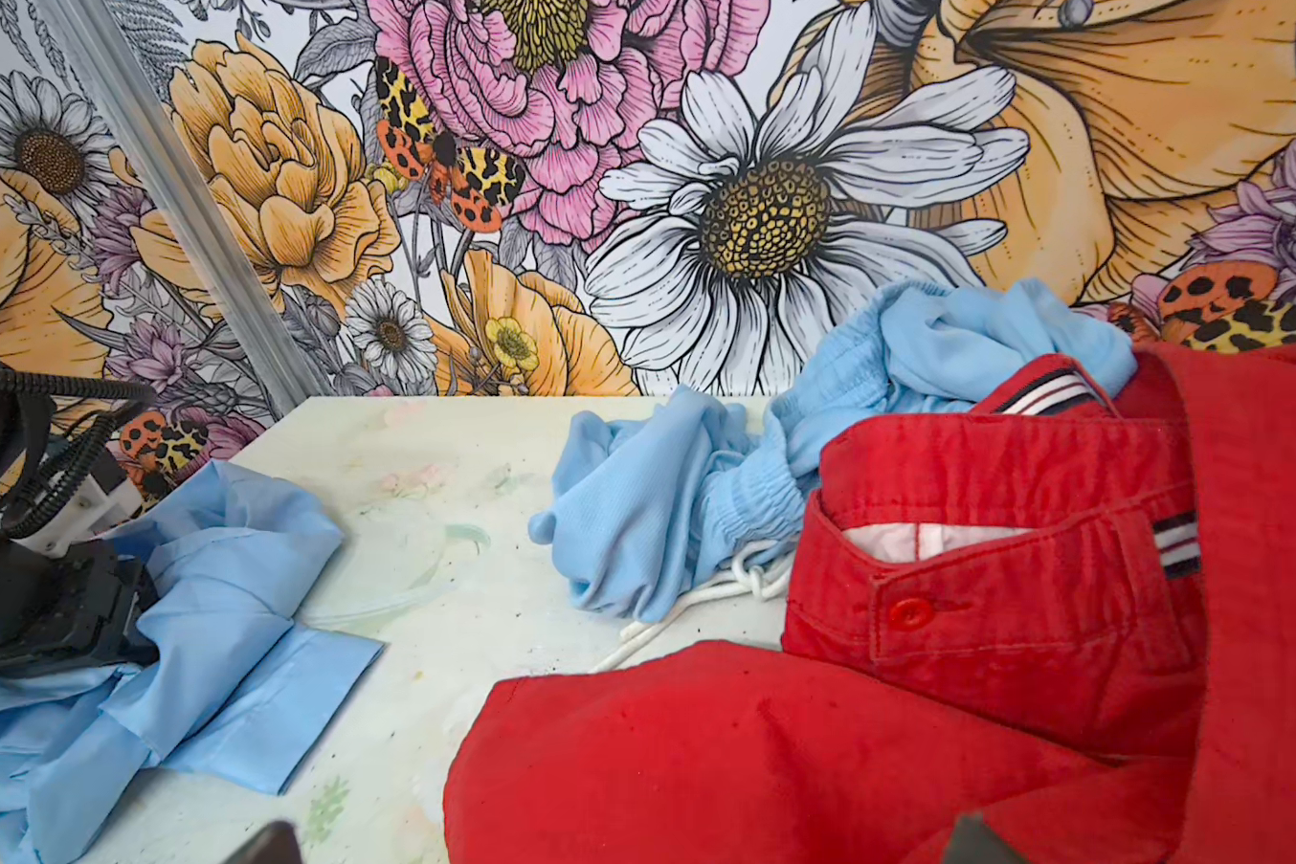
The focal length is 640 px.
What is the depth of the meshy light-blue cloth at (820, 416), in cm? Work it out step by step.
Physical span ≈ 32.6 cm
Edge pixels: (551, 551), (1056, 299)
Span in the image = √((1056 − 551)² + (551 − 299)²) = 564 px
Distance = focal length × physical span / span in the image = 640 × 32.6 / 564 = 37.0 cm
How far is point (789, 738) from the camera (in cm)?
23.1
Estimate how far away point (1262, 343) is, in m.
0.402
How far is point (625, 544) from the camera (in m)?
0.353
